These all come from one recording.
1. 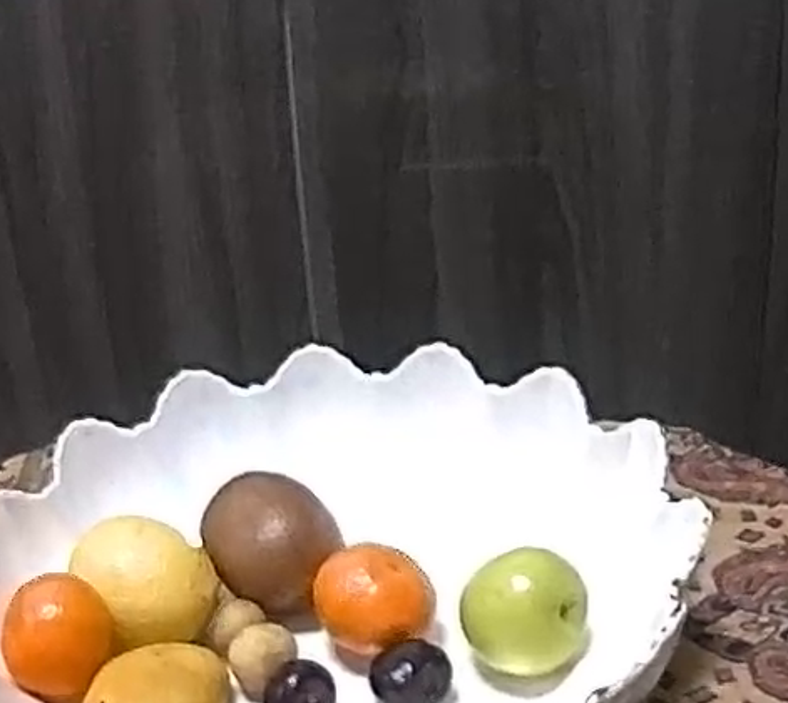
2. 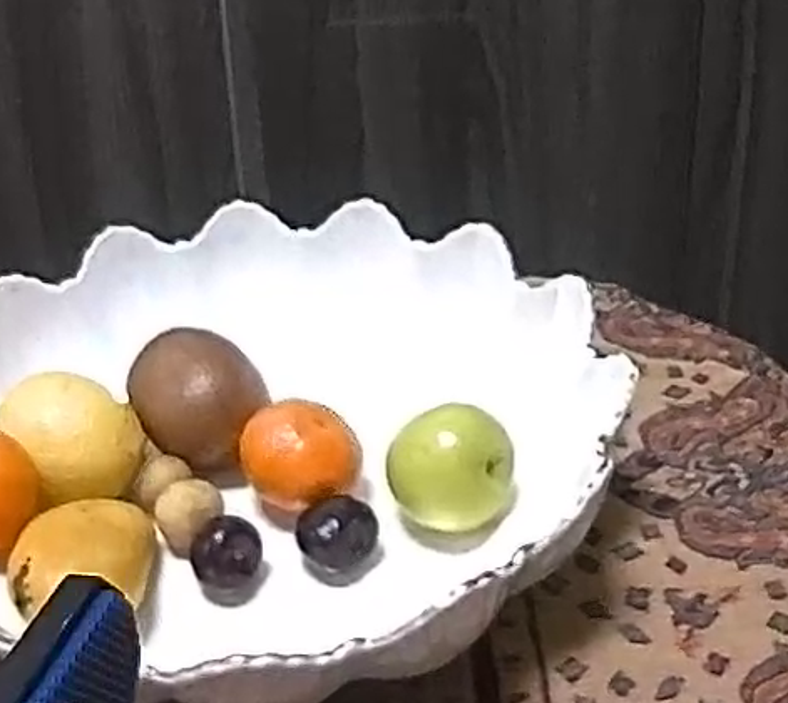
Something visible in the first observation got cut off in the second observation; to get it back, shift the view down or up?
up
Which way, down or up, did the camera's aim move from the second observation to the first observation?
up
